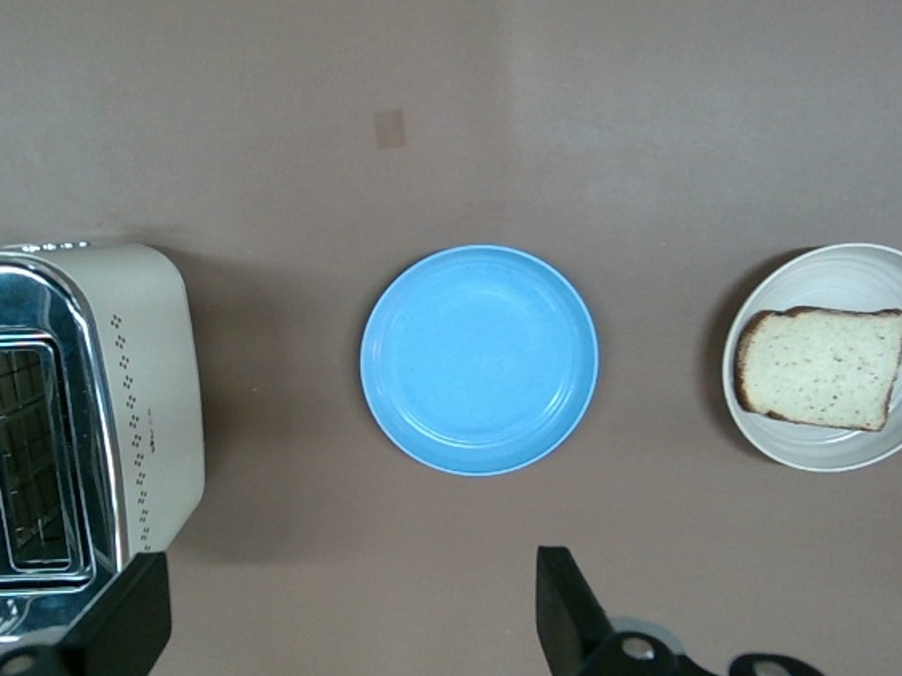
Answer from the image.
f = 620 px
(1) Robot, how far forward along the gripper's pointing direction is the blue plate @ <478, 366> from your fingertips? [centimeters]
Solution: ~37.1 cm
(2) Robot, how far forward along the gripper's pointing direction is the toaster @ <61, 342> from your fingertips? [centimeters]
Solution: ~19.3 cm
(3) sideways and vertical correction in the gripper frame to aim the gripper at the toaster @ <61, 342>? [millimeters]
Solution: 182 mm left / 38 mm up
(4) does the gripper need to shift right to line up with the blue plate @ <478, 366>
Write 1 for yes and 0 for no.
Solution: 1
